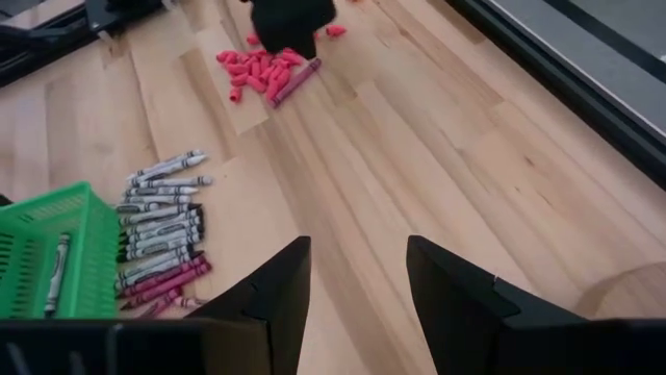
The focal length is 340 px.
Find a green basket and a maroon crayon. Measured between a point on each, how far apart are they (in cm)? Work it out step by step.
Green basket: at (68, 211), depth ≈ 33.8 cm
Maroon crayon: at (149, 295), depth ≈ 31.0 cm
Gap across the image ≈ 12.3 cm
Depth gap = 33.8 − 31.0 = 2.8 cm
Straight-line distance = √(gap across the image² + depth gap²) = √(12.3² + 2.8²) = 12.6 cm
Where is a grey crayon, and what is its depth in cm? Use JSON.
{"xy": [63, 243], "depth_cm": 35.1}
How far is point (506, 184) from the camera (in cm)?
29.5
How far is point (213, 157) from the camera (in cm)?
37.1
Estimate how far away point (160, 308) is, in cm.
30.4
